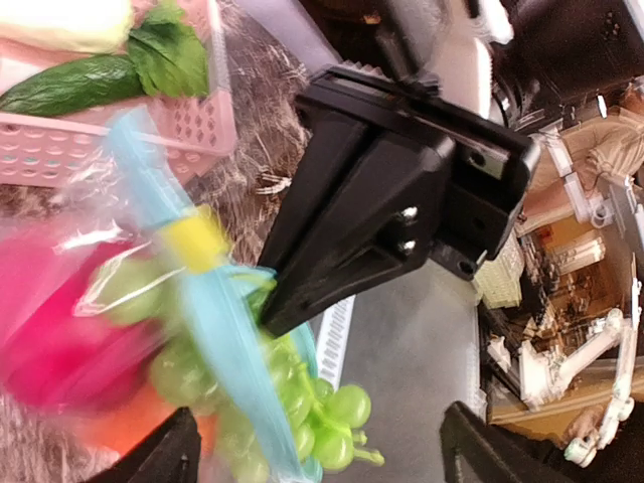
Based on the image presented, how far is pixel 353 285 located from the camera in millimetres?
133

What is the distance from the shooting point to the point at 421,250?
0.449ft

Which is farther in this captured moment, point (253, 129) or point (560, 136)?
point (560, 136)

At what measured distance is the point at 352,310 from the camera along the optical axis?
0.382 metres

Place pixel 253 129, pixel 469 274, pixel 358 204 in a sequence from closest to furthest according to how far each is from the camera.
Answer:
pixel 358 204, pixel 469 274, pixel 253 129

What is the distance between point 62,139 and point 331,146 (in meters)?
0.151

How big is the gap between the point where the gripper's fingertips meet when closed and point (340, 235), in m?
0.058

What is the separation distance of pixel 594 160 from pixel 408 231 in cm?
67.5

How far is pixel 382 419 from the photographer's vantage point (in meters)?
0.349

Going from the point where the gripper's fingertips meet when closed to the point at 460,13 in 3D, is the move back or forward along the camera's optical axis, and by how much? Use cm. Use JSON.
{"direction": "back", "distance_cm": 1.8}

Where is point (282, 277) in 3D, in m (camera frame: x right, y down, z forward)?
(-0.010, 0.011, 0.113)

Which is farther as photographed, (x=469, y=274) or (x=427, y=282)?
(x=427, y=282)

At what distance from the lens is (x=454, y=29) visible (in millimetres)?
81

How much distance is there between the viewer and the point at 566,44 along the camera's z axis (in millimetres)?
100

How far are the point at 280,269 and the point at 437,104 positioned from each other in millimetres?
81

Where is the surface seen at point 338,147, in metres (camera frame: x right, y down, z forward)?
(0.009, -0.032, 0.114)

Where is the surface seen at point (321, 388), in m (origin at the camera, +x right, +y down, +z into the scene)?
(0.003, 0.059, 0.131)

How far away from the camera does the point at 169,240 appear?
0.248 ft

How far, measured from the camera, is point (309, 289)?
11.4 cm

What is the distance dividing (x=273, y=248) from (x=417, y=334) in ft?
1.326

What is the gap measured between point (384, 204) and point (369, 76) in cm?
6.2

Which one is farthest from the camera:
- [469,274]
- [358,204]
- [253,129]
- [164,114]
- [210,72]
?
[253,129]

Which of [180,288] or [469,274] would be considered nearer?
[180,288]

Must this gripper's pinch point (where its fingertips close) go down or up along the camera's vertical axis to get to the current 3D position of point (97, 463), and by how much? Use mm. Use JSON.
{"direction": "down", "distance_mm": 83}

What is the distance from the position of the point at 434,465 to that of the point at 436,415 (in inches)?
2.92

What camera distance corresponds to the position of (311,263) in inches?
4.30

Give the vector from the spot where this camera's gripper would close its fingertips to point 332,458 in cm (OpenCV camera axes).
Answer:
(0.5, 2.9, 2.3)
